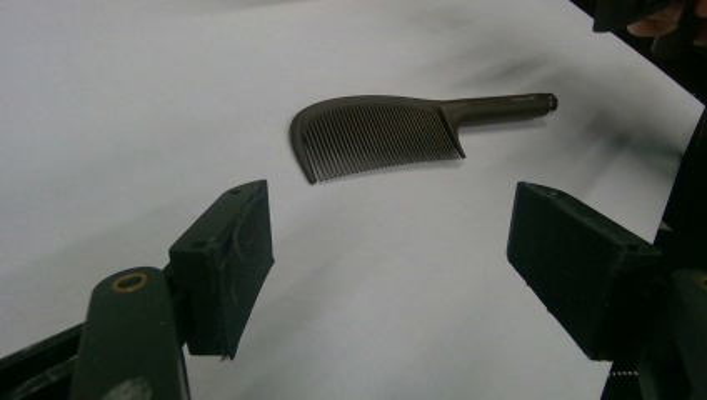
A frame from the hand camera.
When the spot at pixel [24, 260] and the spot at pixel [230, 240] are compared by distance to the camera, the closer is the spot at pixel [230, 240].
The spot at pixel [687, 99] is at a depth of 44.4 centimeters.
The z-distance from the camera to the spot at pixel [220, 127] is 18.5 centimeters.
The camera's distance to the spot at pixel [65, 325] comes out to 12.0 centimeters.
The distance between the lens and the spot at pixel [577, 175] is 27.8 centimeters.
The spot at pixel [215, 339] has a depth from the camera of 7.1 centimeters.
